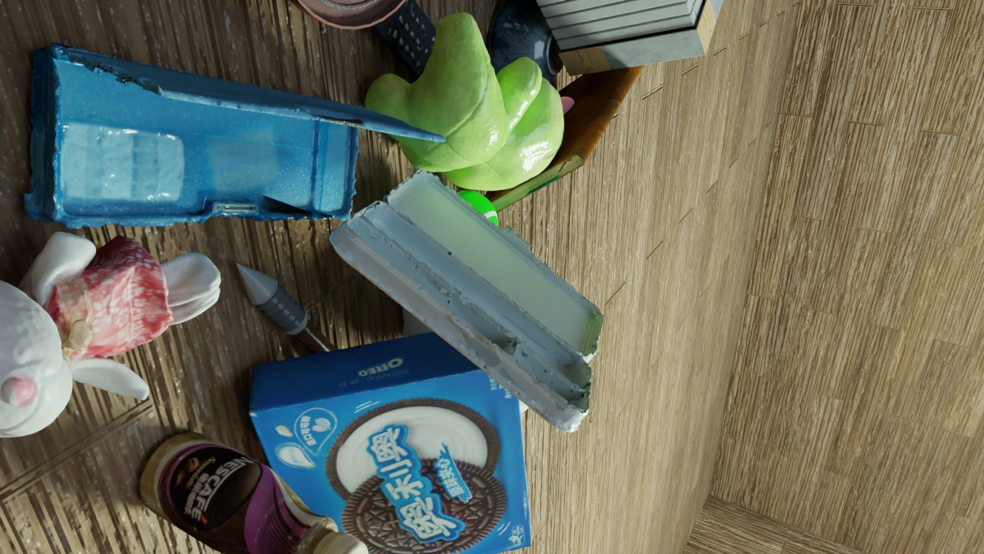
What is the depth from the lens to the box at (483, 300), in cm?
52.6
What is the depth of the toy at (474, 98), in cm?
60.6
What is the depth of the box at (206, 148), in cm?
43.1
